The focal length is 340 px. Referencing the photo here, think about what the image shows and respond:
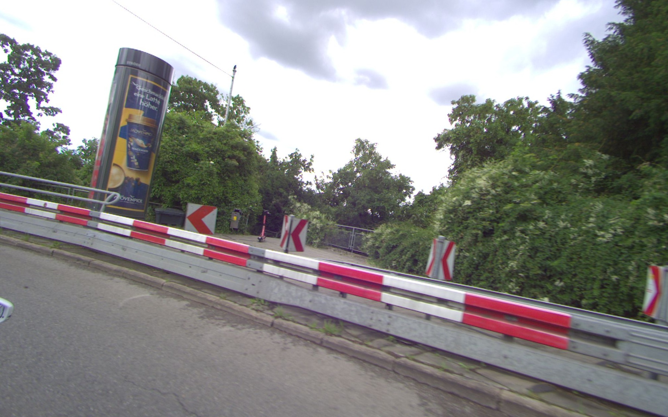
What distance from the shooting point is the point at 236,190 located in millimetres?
16131

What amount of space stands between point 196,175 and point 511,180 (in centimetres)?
1183

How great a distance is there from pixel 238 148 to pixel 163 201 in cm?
404

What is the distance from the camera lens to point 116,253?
6291 mm

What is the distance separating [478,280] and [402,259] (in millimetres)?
3076

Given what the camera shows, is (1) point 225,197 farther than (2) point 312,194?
No

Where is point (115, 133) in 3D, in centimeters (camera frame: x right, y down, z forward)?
(-580, -215, 905)

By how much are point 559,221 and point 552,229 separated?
26cm

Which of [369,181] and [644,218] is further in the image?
[369,181]

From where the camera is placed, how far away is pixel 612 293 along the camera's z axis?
22.3ft

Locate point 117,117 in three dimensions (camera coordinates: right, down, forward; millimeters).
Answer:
(-5731, -2536, 9012)

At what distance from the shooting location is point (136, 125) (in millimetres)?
9212

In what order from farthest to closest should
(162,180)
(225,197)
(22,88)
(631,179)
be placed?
(22,88)
(225,197)
(162,180)
(631,179)

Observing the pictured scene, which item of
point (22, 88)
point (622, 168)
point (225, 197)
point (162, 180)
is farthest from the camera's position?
point (22, 88)

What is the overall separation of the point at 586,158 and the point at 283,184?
1478 cm

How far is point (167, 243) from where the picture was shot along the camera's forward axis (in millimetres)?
5881

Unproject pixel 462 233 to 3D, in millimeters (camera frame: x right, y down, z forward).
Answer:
(3252, 393, 8819)

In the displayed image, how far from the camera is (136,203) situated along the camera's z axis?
9.45 metres

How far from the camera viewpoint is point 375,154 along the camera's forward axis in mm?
28490

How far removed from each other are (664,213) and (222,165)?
14.8 m

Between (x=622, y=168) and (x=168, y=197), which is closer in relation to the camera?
(x=622, y=168)

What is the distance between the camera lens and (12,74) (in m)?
18.8

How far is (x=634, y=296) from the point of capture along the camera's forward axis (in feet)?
21.8
